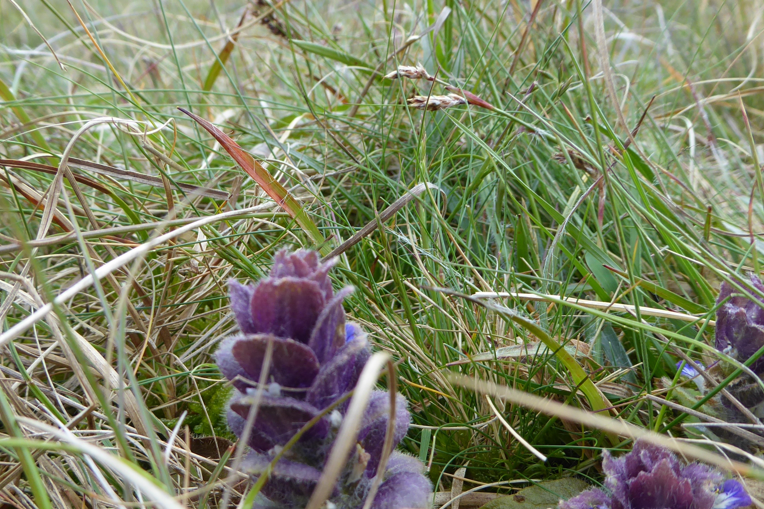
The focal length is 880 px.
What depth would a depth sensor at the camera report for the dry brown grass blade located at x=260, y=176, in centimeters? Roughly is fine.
26
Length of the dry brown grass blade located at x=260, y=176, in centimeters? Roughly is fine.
6
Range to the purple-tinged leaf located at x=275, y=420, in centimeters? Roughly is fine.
17
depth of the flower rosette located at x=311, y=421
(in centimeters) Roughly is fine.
17
